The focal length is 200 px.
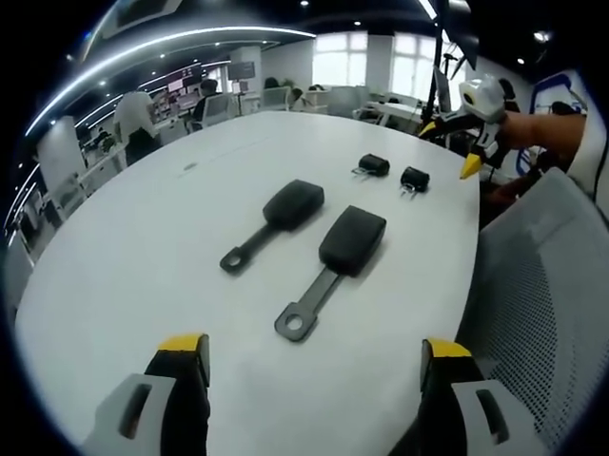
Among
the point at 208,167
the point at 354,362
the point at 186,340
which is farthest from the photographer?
the point at 208,167

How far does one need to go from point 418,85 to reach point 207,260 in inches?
164.65

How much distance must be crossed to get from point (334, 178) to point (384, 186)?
0.290ft

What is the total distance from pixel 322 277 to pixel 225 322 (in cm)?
9.9

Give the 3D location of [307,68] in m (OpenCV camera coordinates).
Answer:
(-0.093, -3.615, 3.069)

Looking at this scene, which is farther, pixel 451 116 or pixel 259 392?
pixel 451 116

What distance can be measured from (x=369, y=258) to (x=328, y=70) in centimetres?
456.9

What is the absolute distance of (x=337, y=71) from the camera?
3.016 m

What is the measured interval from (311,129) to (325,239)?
20.45 inches

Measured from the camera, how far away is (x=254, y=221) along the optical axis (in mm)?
254

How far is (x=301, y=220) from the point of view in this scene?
0.818ft

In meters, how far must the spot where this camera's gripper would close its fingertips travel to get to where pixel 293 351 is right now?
0.044

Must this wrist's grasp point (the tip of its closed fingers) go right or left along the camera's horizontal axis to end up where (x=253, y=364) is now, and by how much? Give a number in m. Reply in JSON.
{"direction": "left", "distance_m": 0.050}

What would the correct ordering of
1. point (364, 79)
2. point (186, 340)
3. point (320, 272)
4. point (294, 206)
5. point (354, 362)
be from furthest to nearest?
point (364, 79) → point (294, 206) → point (320, 272) → point (354, 362) → point (186, 340)

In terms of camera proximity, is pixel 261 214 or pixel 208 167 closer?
pixel 261 214

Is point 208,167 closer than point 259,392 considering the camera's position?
No

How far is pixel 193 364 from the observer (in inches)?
2.55

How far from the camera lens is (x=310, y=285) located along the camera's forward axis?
0.187 m

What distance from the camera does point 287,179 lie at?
331mm

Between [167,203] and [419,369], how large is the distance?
1.375 feet

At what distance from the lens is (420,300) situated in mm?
175

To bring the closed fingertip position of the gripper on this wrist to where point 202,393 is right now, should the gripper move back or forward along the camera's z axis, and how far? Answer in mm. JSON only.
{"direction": "back", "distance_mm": 61}

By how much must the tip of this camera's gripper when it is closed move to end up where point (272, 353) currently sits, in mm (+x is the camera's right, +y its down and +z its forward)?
(-35, 31, 26)

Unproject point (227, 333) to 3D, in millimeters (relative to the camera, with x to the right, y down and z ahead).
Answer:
(-72, 79, 149)

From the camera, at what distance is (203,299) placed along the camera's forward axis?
0.563 ft

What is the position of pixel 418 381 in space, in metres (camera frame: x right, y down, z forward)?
(0.087, 0.116, 0.120)

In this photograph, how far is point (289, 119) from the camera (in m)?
0.720
